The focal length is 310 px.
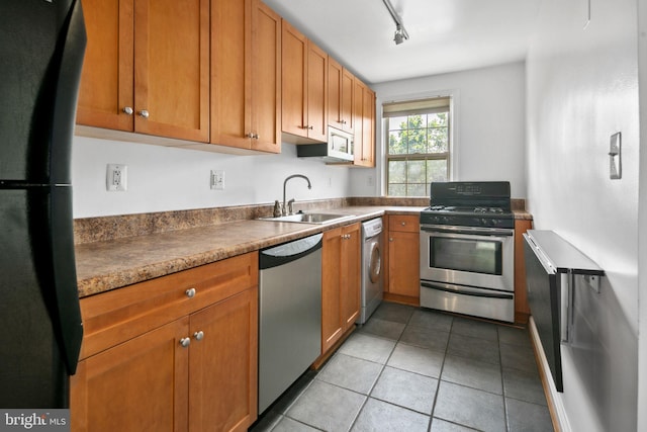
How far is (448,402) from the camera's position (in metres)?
1.72

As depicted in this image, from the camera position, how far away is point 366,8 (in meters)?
2.24

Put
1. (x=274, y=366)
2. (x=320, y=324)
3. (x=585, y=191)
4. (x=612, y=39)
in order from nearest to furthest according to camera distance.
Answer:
(x=612, y=39), (x=585, y=191), (x=274, y=366), (x=320, y=324)

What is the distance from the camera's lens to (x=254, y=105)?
186 centimetres

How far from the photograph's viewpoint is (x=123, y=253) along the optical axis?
1131 millimetres

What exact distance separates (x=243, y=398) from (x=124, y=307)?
0.73 m

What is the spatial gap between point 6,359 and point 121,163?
44.6 inches

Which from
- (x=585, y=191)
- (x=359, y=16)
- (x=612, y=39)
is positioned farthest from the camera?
(x=359, y=16)

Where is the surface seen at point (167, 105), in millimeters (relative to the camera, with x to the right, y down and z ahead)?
(-683, -482, 1374)

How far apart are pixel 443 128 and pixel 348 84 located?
52.2 inches

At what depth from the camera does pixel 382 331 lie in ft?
8.57

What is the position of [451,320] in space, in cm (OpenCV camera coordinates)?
(116, 95, 286)

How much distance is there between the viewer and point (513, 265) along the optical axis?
8.85ft

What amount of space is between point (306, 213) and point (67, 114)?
88.1 inches

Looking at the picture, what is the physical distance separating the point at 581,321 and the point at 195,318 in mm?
1394

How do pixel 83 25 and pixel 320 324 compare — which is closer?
pixel 83 25

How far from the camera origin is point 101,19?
1.12 m

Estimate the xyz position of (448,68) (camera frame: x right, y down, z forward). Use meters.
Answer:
(1.36, -1.61, 3.42)

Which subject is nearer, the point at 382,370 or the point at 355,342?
the point at 382,370

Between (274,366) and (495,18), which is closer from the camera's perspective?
(274,366)

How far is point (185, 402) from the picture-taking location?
109 centimetres

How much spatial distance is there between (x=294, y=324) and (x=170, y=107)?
121 cm

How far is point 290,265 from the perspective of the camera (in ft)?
5.33
